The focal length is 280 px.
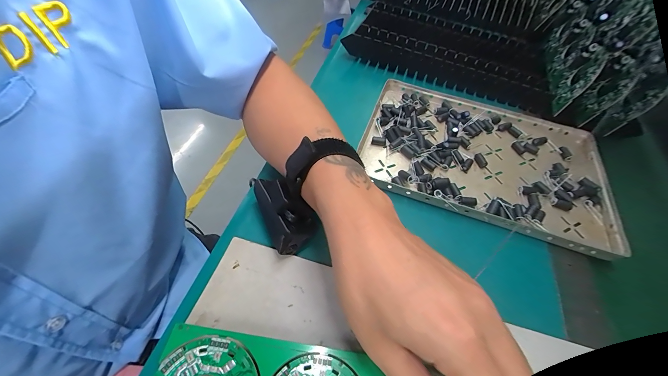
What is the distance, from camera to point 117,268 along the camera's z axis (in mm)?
251

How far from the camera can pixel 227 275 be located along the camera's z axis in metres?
0.237

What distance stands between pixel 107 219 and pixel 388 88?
359 mm

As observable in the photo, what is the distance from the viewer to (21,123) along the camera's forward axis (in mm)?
168

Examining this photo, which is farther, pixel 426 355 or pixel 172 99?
pixel 172 99

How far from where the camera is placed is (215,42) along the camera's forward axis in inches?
9.71

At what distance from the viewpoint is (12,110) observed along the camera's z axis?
15.7 cm

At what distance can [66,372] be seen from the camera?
247mm

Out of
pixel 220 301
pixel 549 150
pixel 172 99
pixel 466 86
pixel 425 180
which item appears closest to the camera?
pixel 220 301

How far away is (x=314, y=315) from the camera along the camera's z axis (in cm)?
22.3

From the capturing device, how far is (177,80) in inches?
9.77

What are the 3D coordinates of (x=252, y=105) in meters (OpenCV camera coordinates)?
(-0.083, -0.083, 0.286)

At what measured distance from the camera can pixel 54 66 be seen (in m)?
0.173

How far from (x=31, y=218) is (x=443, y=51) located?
1.617 feet

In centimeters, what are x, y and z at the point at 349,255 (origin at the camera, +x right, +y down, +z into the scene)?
(1.0, 4.1, 17.3)

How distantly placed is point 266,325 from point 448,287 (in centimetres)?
14.0

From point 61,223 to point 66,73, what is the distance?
0.343 ft

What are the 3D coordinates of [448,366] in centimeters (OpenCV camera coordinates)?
(5.6, 8.7, 13.8)

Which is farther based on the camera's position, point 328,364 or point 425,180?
point 425,180

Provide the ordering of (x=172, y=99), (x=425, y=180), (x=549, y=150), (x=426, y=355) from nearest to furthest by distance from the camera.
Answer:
(x=426, y=355)
(x=172, y=99)
(x=425, y=180)
(x=549, y=150)

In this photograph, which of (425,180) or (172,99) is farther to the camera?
(425,180)

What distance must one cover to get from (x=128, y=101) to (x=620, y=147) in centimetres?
57.8
